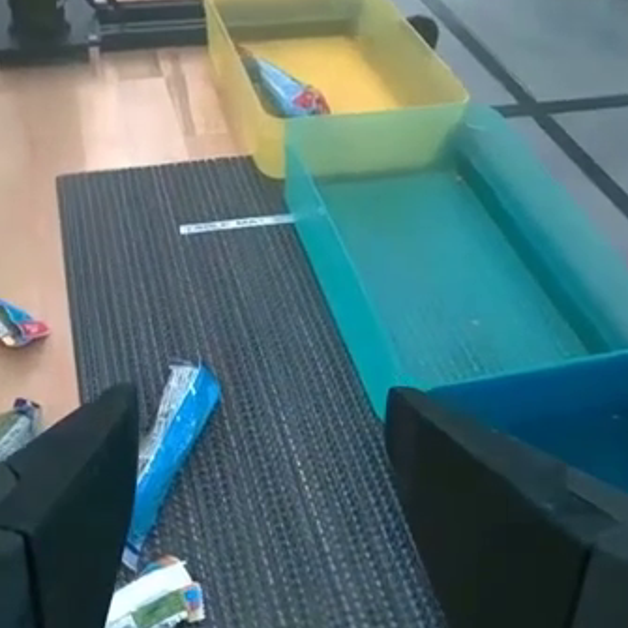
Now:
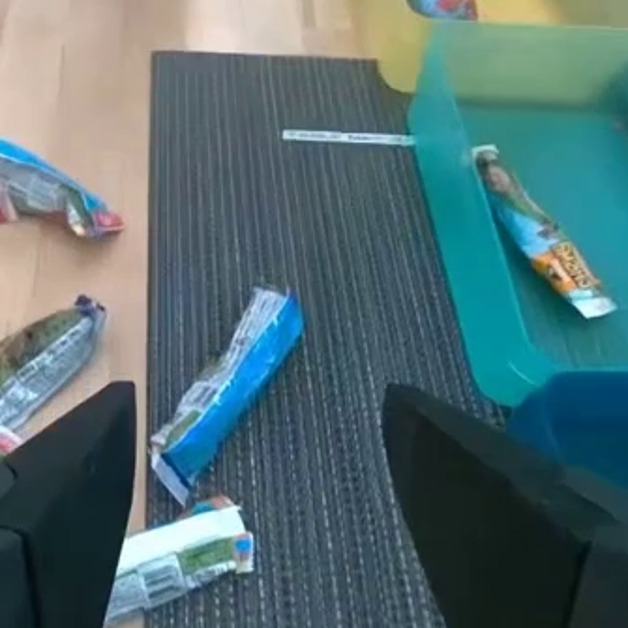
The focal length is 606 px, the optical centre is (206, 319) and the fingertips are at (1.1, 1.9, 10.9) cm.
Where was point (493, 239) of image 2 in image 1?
[362, 288]
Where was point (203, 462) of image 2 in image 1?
[147, 527]
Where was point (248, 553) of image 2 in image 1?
[197, 602]
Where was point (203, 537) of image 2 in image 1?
[154, 593]
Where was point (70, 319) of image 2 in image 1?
[8, 420]
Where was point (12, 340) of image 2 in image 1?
out of view
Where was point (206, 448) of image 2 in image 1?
[148, 514]
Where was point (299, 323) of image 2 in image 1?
[214, 389]
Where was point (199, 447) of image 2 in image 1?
[141, 514]
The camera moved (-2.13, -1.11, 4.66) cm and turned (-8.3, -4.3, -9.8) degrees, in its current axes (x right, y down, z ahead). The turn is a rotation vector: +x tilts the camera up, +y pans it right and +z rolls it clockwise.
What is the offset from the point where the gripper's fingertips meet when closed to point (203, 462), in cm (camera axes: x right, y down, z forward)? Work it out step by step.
In image 1: (147, 527)
Lens distortion: small
Without the rotation = (147, 527) rotated by (8.3, 4.3, 9.8) degrees = (168, 424)
Parallax in y = 424 - 462 = -38 px
Pixels from centre = 424 - 319 = 105 px
Depth = (focal length × move down - pixels from centre × move ahead) / parallax = (606 × (-1.11) - 105 × 4.66) / (-38) = (-672.66 - 489.3) / (-38) = -1161.96 / (-38) = 30.6 cm
Right of the camera = (x - centre x) × depth / focal length = (203 - 206) × 30.6 / 606 = -0.2 cm
Down from the camera = (y - centre y) × depth / focal length = (462 - 319) × 30.6 / 606 = 7.2 cm
From the fingertips = (right, down, depth) - fingertips = (-0.2, 7.2, 30.6) - (1.1, 1.9, 10.9) = (-1.3, 5.3, 19.7) cm
Is that point where the fingertips would close? no
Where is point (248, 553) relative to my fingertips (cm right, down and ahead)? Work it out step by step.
In image 1: (197, 602)
Lens distortion: small
Without the rotation = (197, 602) rotated by (8.3, 4.3, 9.8) degrees = (203, 500)
Parallax in y = 500 - 553 = -53 px
Pixels from centre = 500 - 319 = 181 px
Depth = (focal length × move down - pixels from centre × move ahead) / parallax = (606 × (-1.11) - 181 × 4.66) / (-53) = (-672.66 - 843.46) / (-53) = -1516.12 / (-53) = 28.6 cm
Right of the camera = (x - centre x) × depth / focal length = (248 - 206) × 28.6 / 606 = 2.0 cm
Down from the camera = (y - centre y) × depth / focal length = (553 - 319) × 28.6 / 606 = 11.0 cm
From the fingertips = (right, down, depth) - fingertips = (2.0, 11.0, 28.6) - (1.1, 1.9, 10.9) = (0.9, 9.1, 17.7) cm
Is that point where the fingertips would close? no
